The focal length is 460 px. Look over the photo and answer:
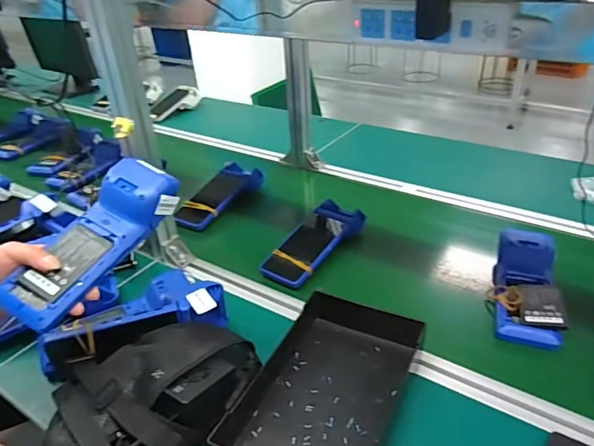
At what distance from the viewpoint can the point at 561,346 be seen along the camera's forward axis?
613 millimetres

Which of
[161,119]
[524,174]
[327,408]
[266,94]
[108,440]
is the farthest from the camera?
[266,94]

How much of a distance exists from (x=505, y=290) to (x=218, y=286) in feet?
1.38

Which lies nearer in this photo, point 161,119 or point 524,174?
point 524,174

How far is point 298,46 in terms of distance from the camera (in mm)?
989

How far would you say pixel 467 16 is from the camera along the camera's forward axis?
0.52 m

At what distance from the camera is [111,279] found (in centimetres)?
74.1

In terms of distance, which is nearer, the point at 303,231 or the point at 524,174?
the point at 524,174

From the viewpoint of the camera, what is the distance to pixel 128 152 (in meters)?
0.72

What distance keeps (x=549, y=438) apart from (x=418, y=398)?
141mm

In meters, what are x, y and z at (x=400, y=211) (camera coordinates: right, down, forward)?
(0.251, -0.028, 1.121)

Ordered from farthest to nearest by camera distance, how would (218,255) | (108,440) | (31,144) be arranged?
(31,144), (218,255), (108,440)

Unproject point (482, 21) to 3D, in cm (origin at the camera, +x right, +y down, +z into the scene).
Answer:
(20.5, -22.2, 50.8)

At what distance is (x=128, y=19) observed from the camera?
0.65 metres

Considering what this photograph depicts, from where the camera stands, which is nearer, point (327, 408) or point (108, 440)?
point (108, 440)

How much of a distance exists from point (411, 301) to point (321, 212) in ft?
0.76

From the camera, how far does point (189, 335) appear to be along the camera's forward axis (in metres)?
0.59

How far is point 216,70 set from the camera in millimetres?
2541

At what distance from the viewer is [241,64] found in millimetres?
2367

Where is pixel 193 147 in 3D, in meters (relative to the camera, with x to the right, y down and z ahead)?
(-0.272, -0.199, 1.226)

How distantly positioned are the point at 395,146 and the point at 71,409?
3.442 feet

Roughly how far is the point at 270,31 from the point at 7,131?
3.281ft

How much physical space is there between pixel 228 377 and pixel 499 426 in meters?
0.31
